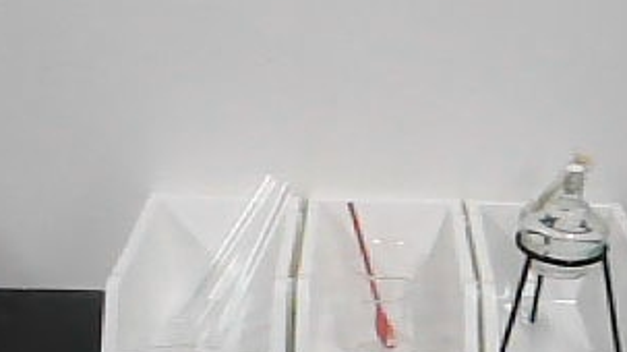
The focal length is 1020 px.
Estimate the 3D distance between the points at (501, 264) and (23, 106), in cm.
49.9
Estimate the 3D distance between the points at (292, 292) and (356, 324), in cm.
13.2
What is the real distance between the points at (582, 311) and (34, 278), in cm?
57.1
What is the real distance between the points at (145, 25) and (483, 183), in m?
0.36
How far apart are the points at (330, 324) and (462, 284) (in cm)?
18.8
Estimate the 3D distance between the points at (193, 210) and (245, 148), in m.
0.08
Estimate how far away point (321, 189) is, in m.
1.03
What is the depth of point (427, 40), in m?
0.96
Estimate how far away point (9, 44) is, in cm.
97.5
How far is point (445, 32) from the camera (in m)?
0.96
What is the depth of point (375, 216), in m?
1.02
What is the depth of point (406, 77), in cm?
97.5
